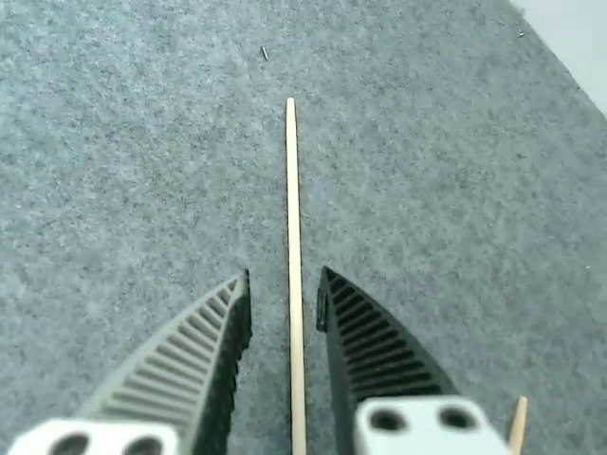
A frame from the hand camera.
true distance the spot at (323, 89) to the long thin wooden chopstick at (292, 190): 8 cm
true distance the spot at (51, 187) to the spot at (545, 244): 27 cm
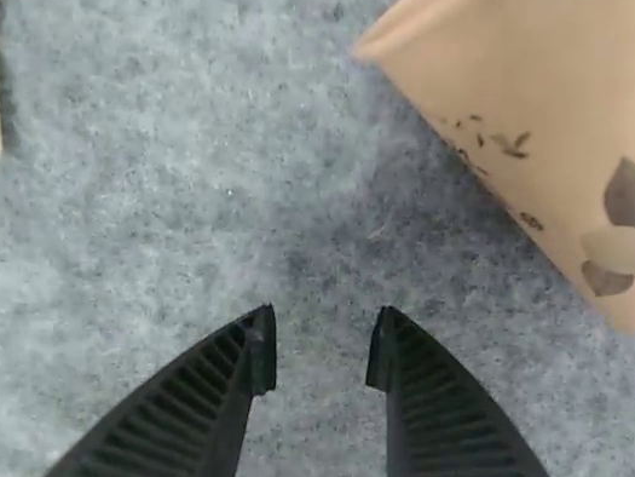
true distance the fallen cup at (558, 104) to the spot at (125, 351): 11 cm
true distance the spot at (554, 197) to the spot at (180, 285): 9 cm
